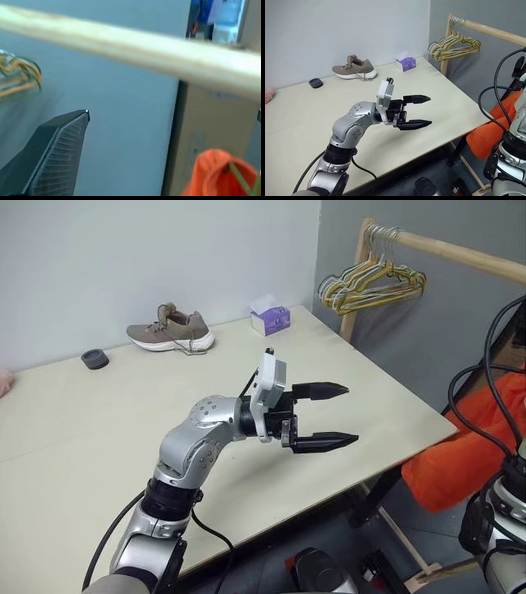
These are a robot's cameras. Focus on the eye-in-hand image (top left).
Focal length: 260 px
The camera sees the surface at x=69, y=135 at a depth of 8.5 cm.
From the lens, the surface at x=41, y=171 is about 6.7 cm away.
Measured from the camera, the surface at x=72, y=163 is 8.9 cm away.
The Euclidean distance from the surface at x=20, y=156 to the surface at x=68, y=158 measures 1.7 cm.
